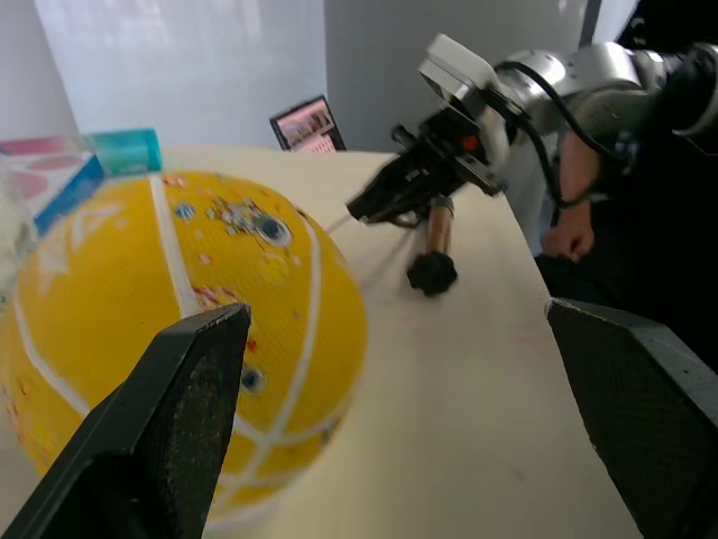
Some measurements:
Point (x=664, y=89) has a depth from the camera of 34.0 centimeters.
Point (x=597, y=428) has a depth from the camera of 8.3 centimeters.
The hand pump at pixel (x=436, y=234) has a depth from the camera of 41.8 centimeters.
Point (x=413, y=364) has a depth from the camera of 32.5 centimeters.
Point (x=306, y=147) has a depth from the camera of 100.3 centimeters.
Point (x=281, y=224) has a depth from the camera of 18.6 centimeters.
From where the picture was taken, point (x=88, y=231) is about 16.3 centimeters away.
